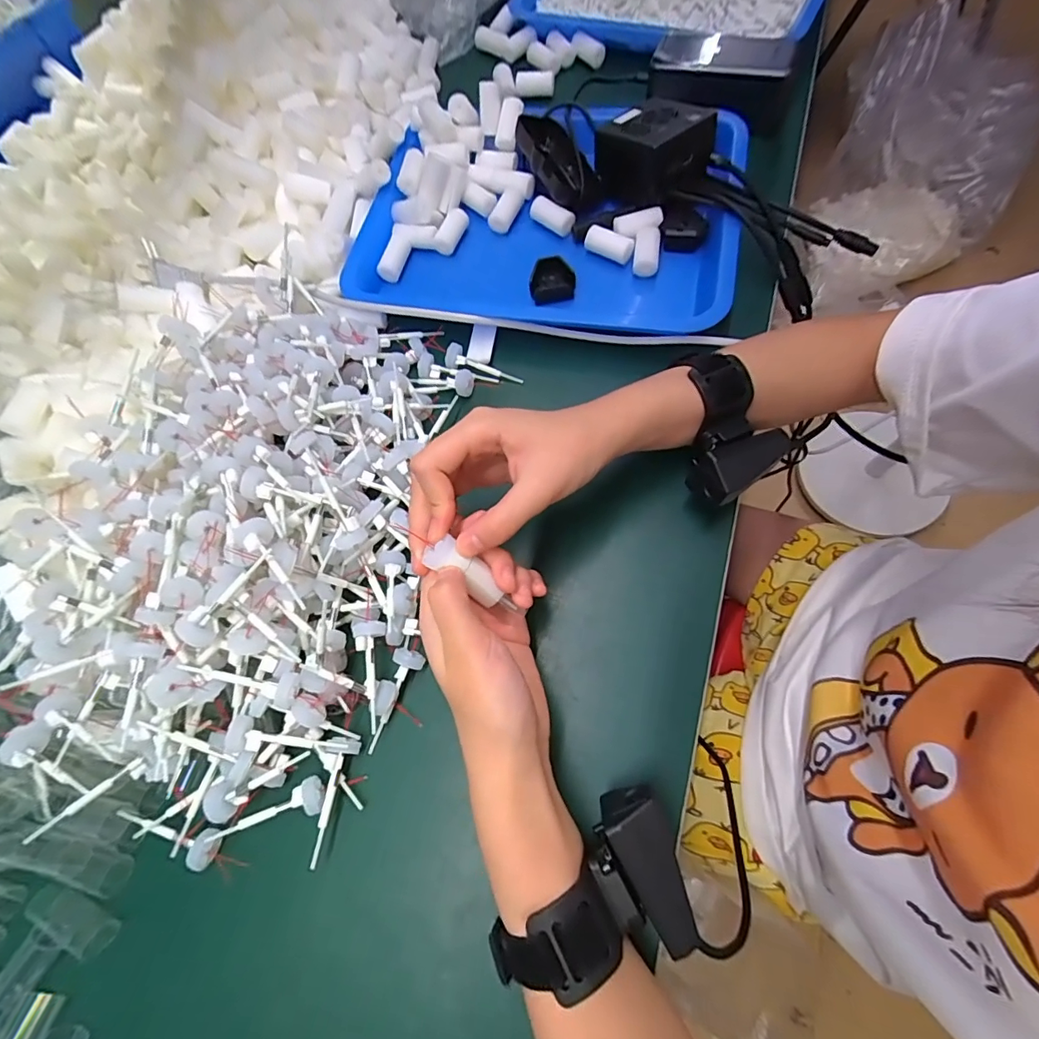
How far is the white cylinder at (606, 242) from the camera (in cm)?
42.1
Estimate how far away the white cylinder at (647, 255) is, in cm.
42.1
